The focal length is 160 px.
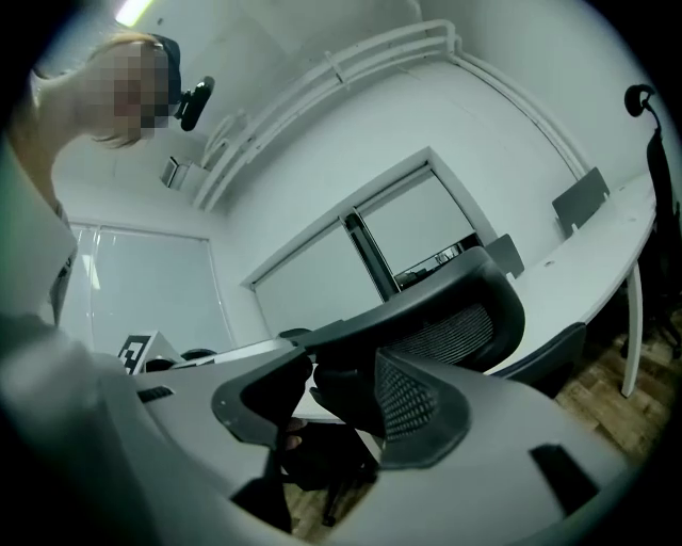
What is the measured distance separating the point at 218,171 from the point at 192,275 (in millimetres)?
1067

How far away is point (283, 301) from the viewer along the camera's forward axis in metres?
1.50

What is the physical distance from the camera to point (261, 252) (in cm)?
145.0

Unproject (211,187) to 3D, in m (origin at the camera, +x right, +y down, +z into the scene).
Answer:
(-1.504, -0.977, 1.443)

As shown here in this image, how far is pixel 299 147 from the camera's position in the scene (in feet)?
4.28

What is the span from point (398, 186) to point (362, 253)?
1.928 feet

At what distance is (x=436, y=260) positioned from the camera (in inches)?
40.23

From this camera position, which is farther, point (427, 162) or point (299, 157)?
point (299, 157)

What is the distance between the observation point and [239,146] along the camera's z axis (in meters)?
1.12

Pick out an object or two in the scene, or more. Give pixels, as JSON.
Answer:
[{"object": "window", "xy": [416, 236]}]

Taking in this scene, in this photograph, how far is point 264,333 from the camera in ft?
5.09

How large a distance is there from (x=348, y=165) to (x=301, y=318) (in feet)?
4.39

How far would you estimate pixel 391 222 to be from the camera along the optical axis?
115.0cm

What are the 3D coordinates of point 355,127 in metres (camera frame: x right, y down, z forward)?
(0.116, -1.195, 1.073)

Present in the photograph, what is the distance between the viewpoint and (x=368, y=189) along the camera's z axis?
1.09 meters

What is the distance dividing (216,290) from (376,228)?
1.61m

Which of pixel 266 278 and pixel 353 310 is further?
pixel 266 278
